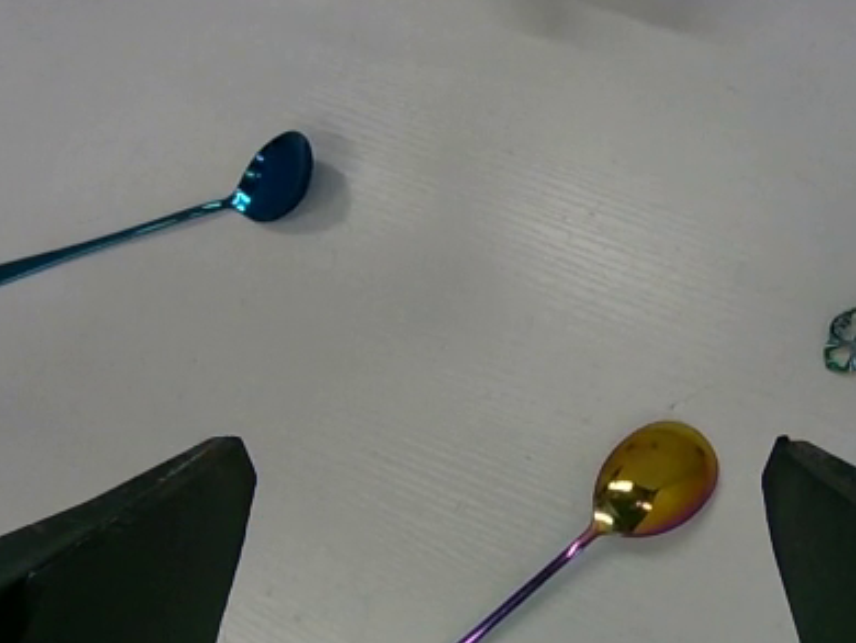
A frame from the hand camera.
Input: The camera is staying still. Which way should the blue spoon at (159, 220) move so it's centred from side to side in the photo?
[A] right
[B] left
Output: A
Input: For the blue spoon at (159, 220), the stationary target, which direction must the gold-bowled spoon at (554, 571) be moved horizontally in the image?
[A] right
[B] left
Output: B
Input: Would the fingertips go beyond being level with the gold-bowled spoon at (554, 571) if the gripper moved 20cm the way it points?
[A] No
[B] Yes
Output: B
